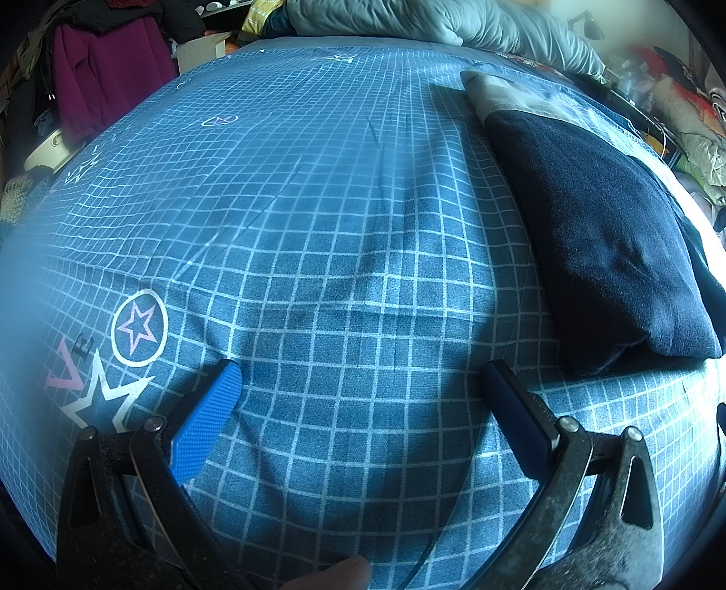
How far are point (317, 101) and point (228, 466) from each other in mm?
323

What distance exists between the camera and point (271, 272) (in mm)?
147

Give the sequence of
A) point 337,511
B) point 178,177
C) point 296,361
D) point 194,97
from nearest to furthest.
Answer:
point 337,511
point 296,361
point 178,177
point 194,97

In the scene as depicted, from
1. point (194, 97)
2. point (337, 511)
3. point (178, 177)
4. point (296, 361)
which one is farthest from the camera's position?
point (194, 97)

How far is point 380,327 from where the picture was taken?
0.437 ft

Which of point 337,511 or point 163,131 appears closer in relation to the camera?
point 337,511

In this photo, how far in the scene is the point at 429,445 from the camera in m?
0.11

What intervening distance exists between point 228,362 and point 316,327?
0.151 feet

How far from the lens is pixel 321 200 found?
17.2 cm

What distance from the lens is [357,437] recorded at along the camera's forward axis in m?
0.11

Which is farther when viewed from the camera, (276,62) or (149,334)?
(276,62)

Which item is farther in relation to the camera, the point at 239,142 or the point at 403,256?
the point at 239,142

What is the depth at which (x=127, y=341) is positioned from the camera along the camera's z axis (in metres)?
0.12

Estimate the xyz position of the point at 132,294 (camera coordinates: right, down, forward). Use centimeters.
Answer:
(-14.7, -0.1, 13.7)

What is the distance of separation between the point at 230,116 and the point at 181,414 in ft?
0.95

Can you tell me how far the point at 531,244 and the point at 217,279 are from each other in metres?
0.19

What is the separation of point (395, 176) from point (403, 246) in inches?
2.50

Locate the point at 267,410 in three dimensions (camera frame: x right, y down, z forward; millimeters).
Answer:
(-42, 53, 116)

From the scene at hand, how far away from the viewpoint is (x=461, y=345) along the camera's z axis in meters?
0.13

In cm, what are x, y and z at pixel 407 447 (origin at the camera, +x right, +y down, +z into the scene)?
(2.1, 6.7, 10.8)

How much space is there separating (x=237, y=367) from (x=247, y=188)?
12.8 centimetres

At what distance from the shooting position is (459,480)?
9.8 cm

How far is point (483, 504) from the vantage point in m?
0.09
